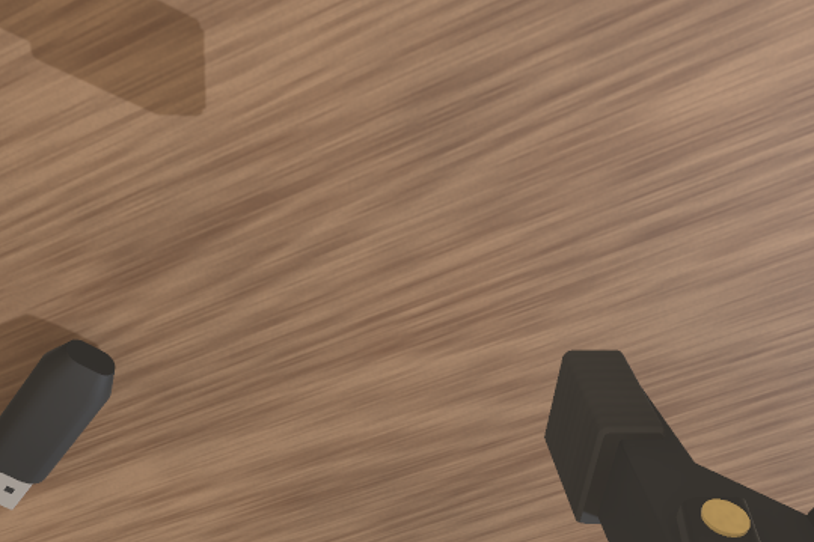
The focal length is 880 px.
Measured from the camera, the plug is 6.8 inches away.
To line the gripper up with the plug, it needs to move 1.8 inches to the left.
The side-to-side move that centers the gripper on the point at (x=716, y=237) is 3.2 inches to the right.
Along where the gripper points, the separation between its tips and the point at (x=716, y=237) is 1.8 inches.
